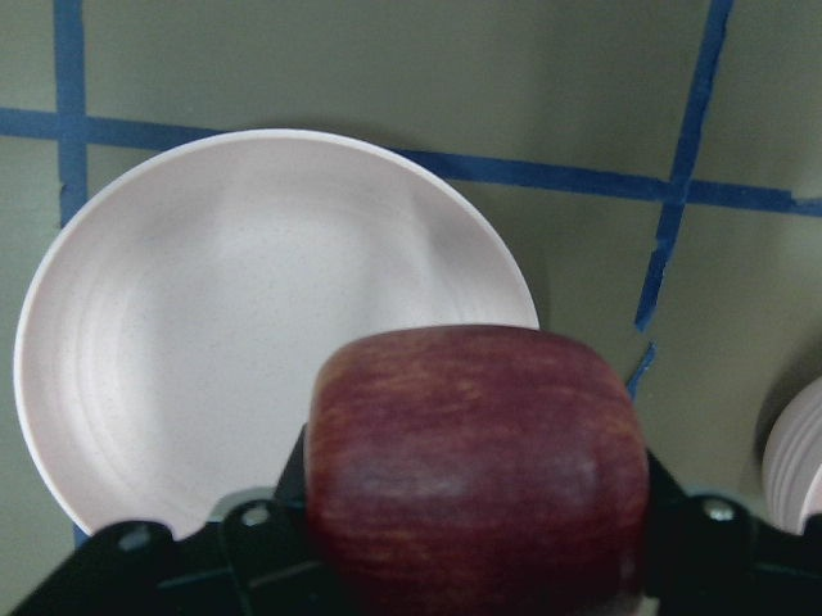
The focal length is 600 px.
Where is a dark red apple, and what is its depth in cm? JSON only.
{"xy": [478, 462], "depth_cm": 11.2}
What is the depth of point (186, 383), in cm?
24.8
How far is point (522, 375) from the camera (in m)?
0.123
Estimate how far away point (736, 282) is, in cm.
27.2
